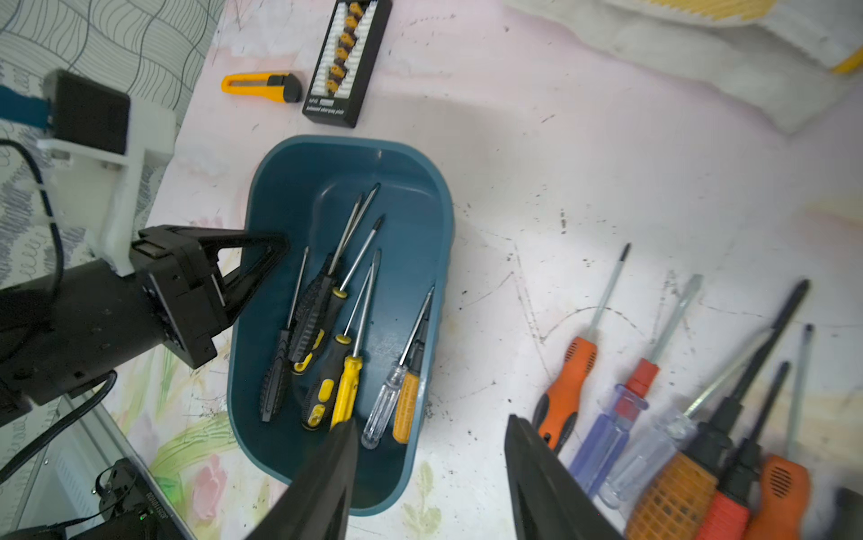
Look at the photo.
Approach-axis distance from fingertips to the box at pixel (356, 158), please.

19.0 centimeters.

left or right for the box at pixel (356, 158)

Left.

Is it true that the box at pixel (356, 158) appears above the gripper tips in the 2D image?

Yes.

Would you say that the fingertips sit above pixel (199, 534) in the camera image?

Yes.

